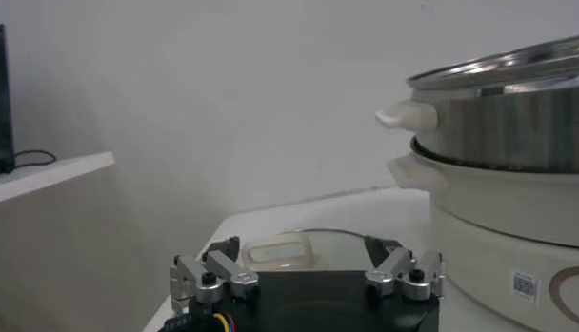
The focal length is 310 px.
Q: Which is nearer to us in this shot, the point at <325, 92> or the point at <84, 213>?
[1] the point at <84, 213>
[2] the point at <325, 92>
A: 2
Q: Which is nearer to us in this shot, the point at <11, 281> or the point at <264, 19>?
[1] the point at <264, 19>
[2] the point at <11, 281>
A: 1
Q: The point at <325, 92> to the point at <339, 35>, how far?
[1] 10.7 cm
[2] 21.1 cm
A: 1
Q: What's the z-distance of the point at <567, 28> from the camera?
[1] 53.6 cm
[2] 84.7 cm
[3] 134.1 cm
A: 1
Q: How much distance separates the camera from the point at <320, 155>?
[1] 65.5 cm
[2] 114.6 cm
A: 1
Q: How far into the scene is the point at <339, 35>, counting from the camera?
[1] 58.6 cm
[2] 105.3 cm
A: 1
